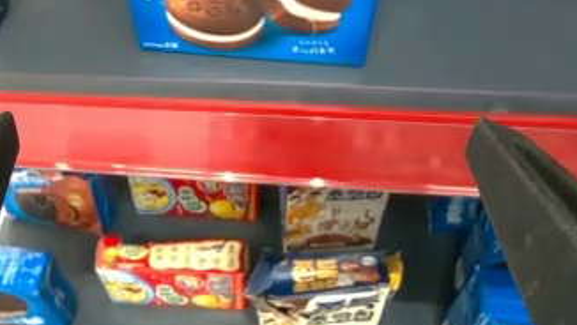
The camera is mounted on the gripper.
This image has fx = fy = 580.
Which is farther from the spot the photo was taken from, point (x=500, y=193) or point (x=137, y=216)?
Point (x=137, y=216)
Which is farther from the spot the photo was taken from, point (x=273, y=62) or point (x=215, y=262)?
Point (x=215, y=262)
Say the depth of point (x=188, y=75).
Roughly 10.6in
How far does the camera sit from point (x=13, y=39)?
Roughly 11.1in
